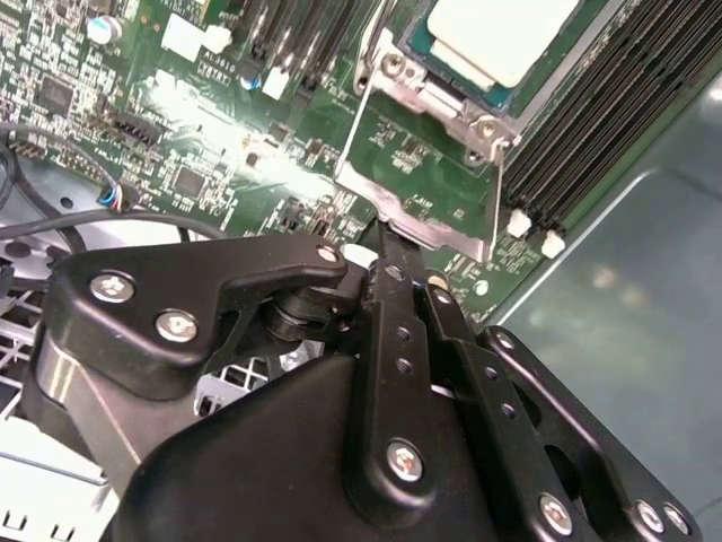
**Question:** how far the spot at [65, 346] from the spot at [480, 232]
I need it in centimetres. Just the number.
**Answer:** 17.9

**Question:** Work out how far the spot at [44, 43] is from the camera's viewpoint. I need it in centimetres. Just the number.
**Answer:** 16.4

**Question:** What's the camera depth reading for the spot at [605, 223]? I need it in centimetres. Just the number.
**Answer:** 19.8

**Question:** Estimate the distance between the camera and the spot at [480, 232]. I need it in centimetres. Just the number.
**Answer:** 21.2

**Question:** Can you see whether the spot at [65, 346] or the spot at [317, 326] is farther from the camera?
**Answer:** spot at [317, 326]

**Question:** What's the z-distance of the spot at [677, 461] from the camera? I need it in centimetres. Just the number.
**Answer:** 29.9

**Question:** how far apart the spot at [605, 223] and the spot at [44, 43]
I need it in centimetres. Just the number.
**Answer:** 23.8

